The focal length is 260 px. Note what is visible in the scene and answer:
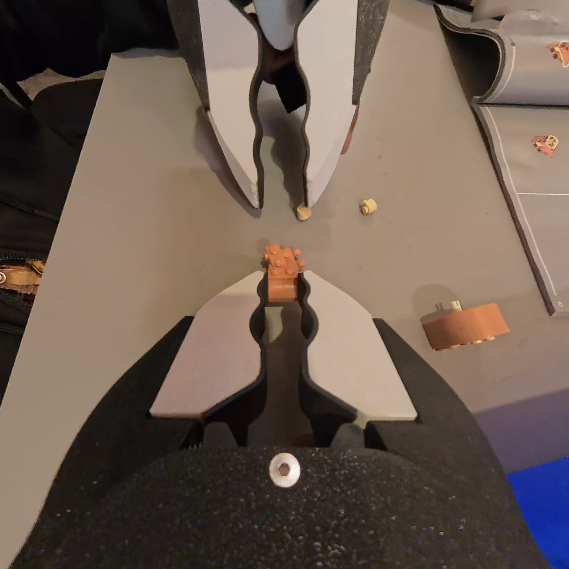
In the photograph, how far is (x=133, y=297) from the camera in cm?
15.6

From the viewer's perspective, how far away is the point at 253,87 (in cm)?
13.4

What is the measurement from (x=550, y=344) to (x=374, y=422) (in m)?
0.179

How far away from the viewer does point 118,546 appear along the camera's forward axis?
0.039 meters

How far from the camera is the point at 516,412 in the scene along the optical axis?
14.7 centimetres

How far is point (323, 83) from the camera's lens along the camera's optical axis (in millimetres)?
128

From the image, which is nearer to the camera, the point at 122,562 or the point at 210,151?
the point at 122,562

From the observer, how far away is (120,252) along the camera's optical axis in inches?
6.52

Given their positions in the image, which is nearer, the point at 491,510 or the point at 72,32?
the point at 491,510

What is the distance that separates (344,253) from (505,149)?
17.0 centimetres

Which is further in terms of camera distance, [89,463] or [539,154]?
[539,154]

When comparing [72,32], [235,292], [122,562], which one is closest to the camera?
[122,562]

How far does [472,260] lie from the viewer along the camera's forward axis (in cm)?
18.1

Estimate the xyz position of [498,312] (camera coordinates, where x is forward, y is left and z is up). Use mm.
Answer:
(135, -113, -15)

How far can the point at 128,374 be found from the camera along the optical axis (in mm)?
71

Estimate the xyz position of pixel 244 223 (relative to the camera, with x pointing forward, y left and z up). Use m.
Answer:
(0.179, 0.028, 0.042)

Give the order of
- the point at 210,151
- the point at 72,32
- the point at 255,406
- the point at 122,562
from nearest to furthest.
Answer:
the point at 122,562, the point at 255,406, the point at 210,151, the point at 72,32

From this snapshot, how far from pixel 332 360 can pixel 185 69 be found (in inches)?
10.90

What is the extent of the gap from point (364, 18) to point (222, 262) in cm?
13.7

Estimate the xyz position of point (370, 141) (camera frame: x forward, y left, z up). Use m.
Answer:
(0.214, -0.070, 0.116)

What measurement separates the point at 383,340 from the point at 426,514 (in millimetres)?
48

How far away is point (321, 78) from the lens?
127mm

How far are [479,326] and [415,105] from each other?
20.5 centimetres
